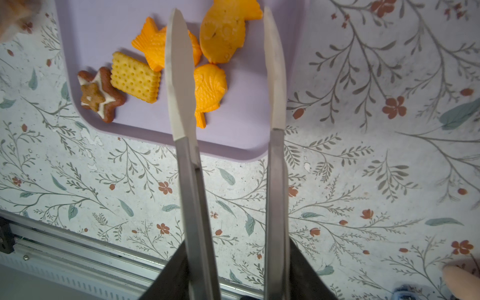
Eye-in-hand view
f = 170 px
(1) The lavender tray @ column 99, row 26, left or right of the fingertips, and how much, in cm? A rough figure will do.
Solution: 14 cm left
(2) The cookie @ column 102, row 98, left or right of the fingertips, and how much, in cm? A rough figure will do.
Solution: 14 cm left
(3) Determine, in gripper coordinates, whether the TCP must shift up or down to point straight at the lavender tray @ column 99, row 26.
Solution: up
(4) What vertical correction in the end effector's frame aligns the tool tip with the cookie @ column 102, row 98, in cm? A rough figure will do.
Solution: 5 cm up
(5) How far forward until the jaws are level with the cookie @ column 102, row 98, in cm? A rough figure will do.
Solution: 11 cm
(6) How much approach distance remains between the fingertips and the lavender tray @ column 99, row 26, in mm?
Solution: 131 mm
